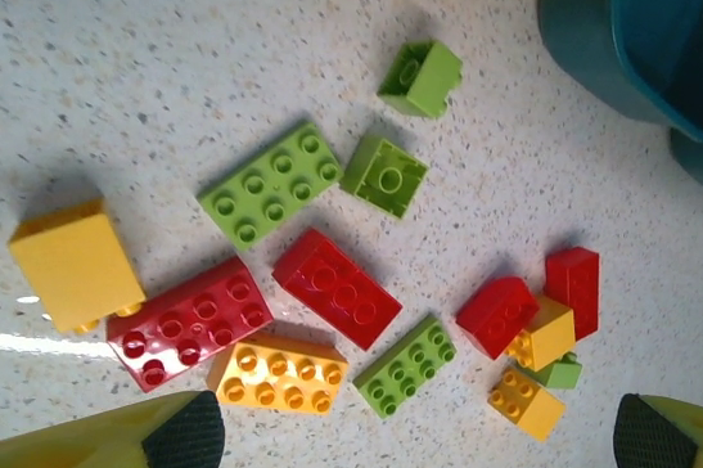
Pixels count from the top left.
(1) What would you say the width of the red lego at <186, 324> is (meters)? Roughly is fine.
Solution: My estimate is 0.03 meters.
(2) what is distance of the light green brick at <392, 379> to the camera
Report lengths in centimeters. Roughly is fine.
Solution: That's 30 centimeters.
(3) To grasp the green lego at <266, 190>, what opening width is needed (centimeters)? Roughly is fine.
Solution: About 3 centimeters across.
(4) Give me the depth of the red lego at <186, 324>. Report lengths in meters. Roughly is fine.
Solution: It's roughly 0.22 meters from the lens.
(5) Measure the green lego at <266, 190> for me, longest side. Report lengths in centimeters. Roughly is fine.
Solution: Around 6 centimeters, longest side.
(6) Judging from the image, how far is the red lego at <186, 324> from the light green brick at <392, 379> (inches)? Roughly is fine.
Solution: Somewhere around 5 inches.
